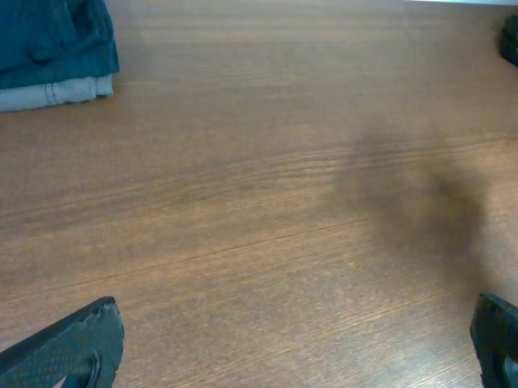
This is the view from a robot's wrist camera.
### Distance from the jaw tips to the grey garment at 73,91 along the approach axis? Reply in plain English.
To be level with the grey garment at 73,91, the gripper must still advance 0.338m.

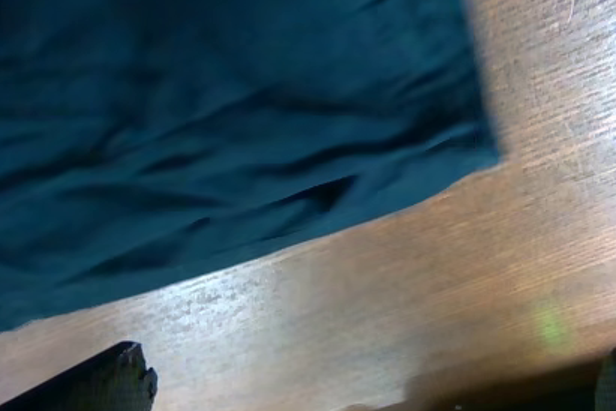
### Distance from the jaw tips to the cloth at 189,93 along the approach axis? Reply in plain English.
To be level with the cloth at 189,93, the gripper must still advance 0.098m.

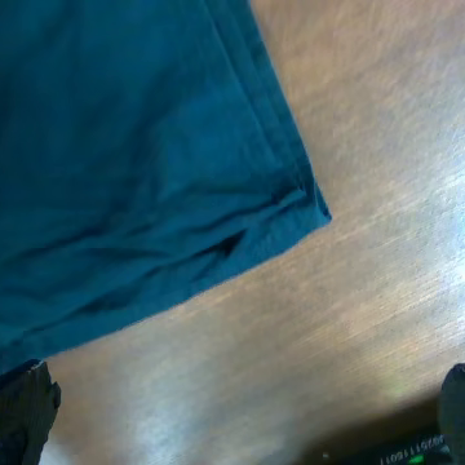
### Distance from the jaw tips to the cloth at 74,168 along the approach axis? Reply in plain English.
To be level with the cloth at 74,168, the gripper must still advance 0.185m.

